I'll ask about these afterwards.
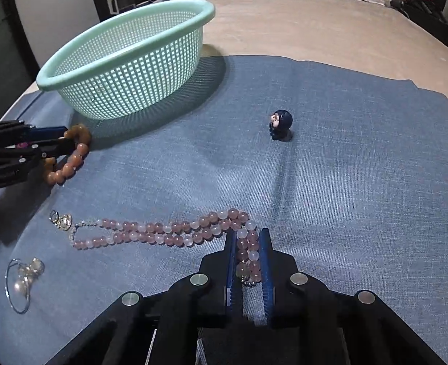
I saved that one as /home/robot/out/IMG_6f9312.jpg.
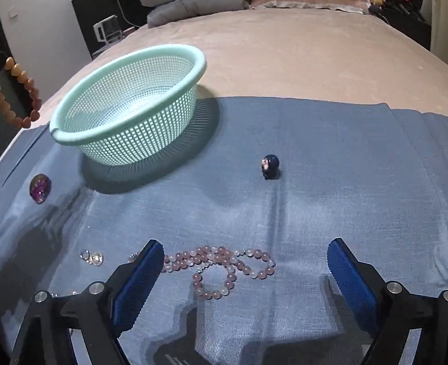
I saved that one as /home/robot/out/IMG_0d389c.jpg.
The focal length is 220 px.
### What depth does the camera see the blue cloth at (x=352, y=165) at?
Roughly 18.0 centimetres from the viewpoint.

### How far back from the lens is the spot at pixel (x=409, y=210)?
About 13.9 centimetres from the camera.

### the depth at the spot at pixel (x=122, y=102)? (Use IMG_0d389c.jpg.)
I'd estimate 31.5 centimetres.

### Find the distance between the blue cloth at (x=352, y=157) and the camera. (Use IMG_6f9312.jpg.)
13.1 centimetres.

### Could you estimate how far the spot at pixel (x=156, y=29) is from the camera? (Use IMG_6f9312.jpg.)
About 25.1 centimetres from the camera.

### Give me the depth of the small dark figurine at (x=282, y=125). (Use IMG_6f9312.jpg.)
14.3 centimetres or so.

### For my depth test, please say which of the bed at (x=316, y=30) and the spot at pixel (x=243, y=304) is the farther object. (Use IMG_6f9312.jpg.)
The bed at (x=316, y=30) is more distant.

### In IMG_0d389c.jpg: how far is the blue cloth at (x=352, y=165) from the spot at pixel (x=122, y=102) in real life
33.2 centimetres

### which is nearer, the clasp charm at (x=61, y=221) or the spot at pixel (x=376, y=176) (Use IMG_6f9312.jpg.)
The spot at pixel (x=376, y=176) is in front.

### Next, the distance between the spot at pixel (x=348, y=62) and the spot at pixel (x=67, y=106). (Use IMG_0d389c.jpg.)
46.1 centimetres

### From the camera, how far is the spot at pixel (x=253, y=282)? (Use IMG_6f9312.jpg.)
I'd estimate 10.2 centimetres.

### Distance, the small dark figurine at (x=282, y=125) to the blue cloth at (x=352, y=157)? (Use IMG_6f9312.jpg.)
Just about 5.3 centimetres.

